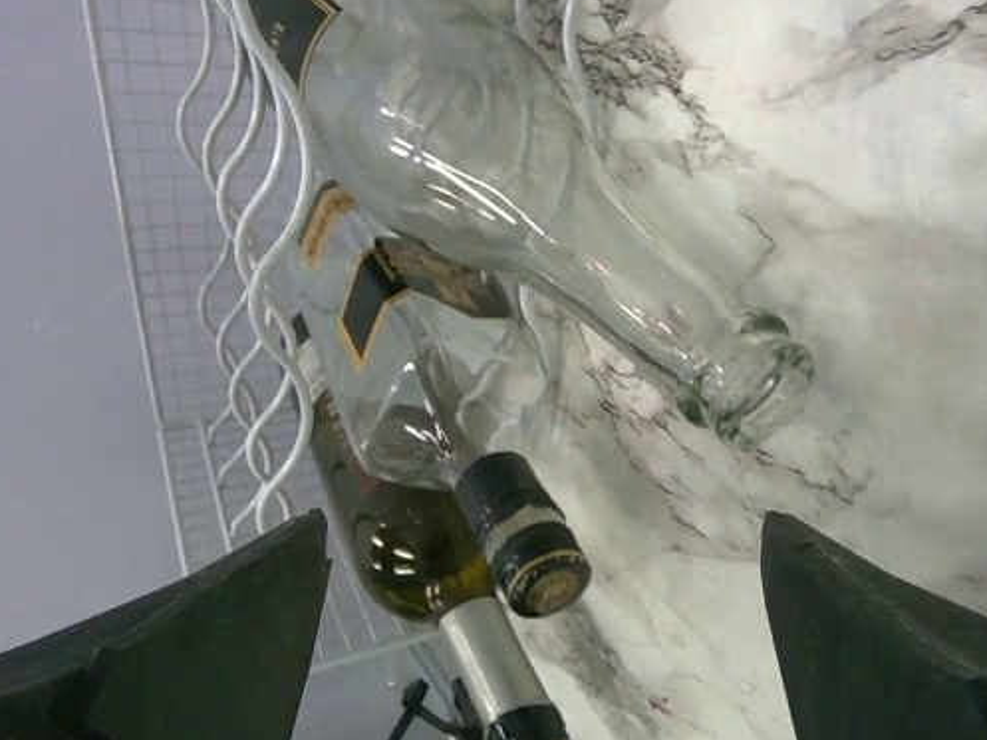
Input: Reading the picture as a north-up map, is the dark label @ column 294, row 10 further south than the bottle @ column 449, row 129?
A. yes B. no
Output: B
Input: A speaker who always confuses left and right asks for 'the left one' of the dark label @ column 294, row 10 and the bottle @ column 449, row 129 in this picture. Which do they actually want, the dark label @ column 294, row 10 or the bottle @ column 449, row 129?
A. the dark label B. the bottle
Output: B
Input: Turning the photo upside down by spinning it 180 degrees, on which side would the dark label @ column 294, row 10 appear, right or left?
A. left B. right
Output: B
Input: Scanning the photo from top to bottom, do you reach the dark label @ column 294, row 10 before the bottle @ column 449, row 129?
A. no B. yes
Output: B
